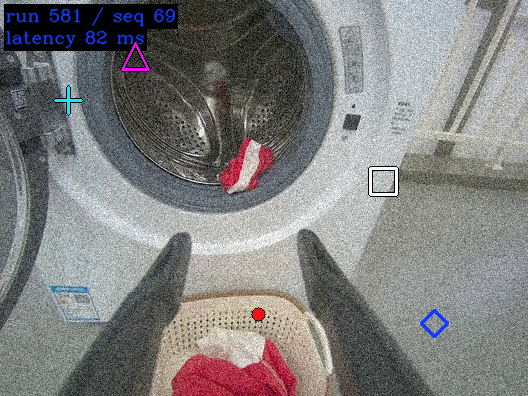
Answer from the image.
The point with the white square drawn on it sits 439 millimetres from the camera.
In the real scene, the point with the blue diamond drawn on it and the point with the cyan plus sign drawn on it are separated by 884 millimetres, point to point.
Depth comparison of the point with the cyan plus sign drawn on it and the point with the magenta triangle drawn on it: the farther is the point with the magenta triangle drawn on it.
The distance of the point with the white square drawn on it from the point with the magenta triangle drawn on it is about 613 millimetres.
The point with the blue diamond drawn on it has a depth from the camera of 673 millimetres.
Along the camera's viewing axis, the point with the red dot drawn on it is 526 millimetres out.
